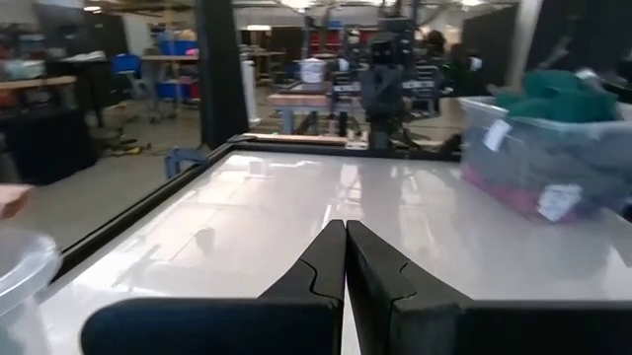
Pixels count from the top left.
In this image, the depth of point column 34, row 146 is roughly 294 cm.
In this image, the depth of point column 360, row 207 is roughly 52 cm.
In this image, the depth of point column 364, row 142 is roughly 82 cm.
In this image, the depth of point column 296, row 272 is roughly 7 cm.
